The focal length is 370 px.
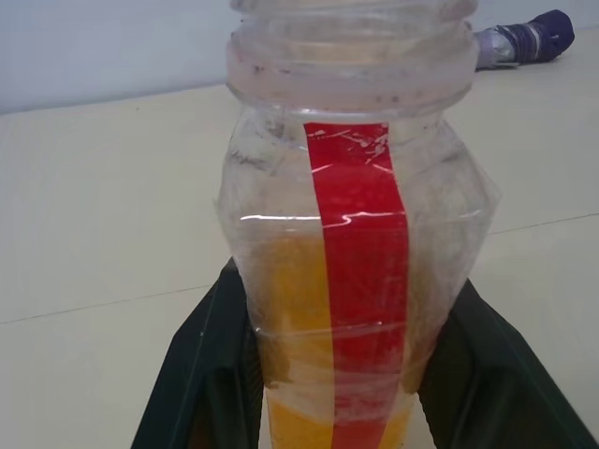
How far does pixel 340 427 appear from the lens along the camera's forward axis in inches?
2.77

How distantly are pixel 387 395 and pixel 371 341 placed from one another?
0.55 inches

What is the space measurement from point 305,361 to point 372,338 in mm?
12

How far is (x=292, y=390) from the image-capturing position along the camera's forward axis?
0.222ft

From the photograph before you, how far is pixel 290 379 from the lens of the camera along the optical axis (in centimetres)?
6.7

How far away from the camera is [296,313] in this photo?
0.198 ft

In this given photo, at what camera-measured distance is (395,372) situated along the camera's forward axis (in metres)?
0.065

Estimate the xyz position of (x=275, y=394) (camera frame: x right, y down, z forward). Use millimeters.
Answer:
(-5, 33, 71)

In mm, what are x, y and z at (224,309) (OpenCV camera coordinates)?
(-14, 15, 65)

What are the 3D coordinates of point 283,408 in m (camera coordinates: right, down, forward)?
(-0.004, 0.036, 0.072)

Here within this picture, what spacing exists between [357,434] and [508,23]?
2.084 ft

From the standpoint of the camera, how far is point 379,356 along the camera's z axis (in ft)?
0.204

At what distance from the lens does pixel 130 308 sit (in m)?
0.221

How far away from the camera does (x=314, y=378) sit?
64 mm

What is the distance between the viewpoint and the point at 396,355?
0.063m

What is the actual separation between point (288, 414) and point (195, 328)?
0.027 m
